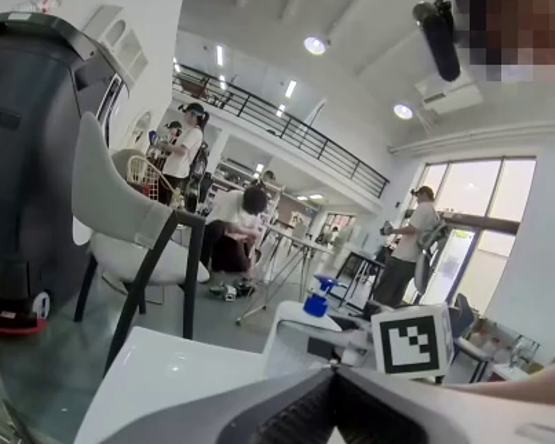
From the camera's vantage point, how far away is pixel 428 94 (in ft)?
12.564

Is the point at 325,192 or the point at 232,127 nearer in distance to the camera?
the point at 232,127

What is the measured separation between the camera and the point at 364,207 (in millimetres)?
5986

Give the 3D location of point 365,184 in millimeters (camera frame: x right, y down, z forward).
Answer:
(2625, -1247, 6038)

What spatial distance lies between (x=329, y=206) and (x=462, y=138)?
13.500ft

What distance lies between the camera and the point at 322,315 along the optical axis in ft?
0.803

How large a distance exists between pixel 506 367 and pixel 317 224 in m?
5.831

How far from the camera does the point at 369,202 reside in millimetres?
5944

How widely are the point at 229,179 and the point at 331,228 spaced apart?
3.170 m

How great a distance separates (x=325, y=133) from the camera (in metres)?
5.885

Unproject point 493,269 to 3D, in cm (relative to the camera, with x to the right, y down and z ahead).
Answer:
(400.0, 68.1, 249.5)

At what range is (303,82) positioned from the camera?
555.7 centimetres

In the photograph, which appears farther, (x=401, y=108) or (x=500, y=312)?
(x=401, y=108)

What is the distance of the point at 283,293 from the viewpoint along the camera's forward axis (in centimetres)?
222.2

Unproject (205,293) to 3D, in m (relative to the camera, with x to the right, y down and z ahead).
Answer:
(-0.567, 0.520, 1.543)

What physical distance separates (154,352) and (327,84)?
6845mm

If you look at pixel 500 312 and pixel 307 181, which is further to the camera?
pixel 307 181

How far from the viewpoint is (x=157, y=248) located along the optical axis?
0.538 metres

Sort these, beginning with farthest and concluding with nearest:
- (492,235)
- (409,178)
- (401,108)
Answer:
(409,178) → (401,108) → (492,235)

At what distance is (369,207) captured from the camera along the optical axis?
19.481ft

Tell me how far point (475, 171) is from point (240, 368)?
19.960 ft

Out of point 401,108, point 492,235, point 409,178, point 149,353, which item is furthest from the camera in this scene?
point 409,178

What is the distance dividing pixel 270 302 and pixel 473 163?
5.788 meters
